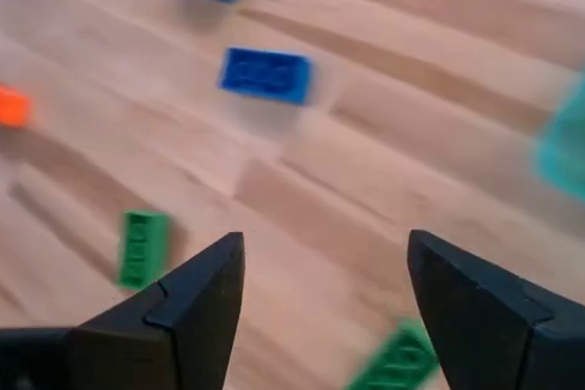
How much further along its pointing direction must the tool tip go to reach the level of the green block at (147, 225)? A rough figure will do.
About 0.19 metres.
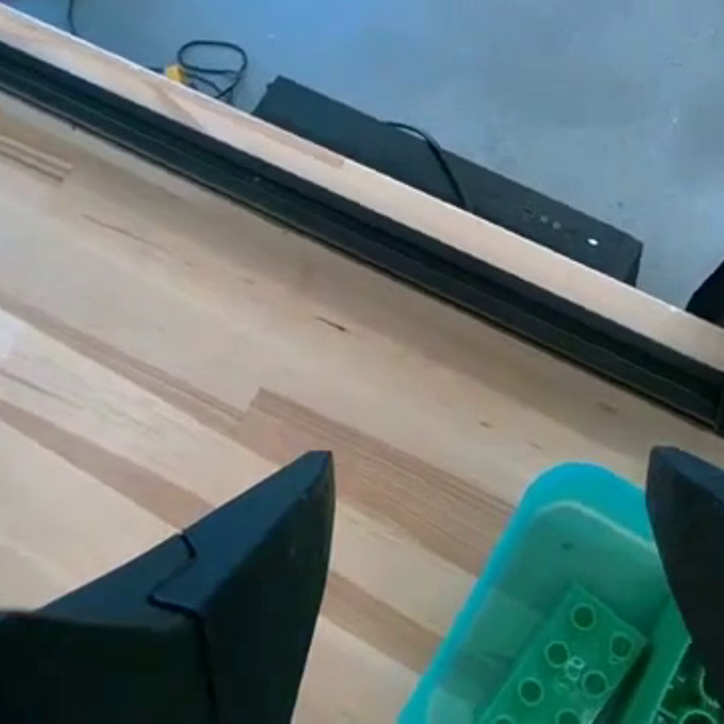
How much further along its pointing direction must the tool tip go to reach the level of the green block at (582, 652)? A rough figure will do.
About 0.09 metres.
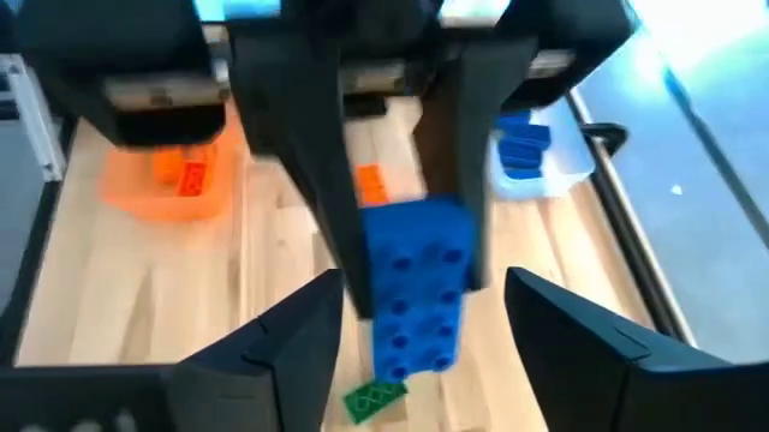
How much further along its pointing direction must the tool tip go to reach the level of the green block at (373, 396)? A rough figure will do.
About 0.22 metres.
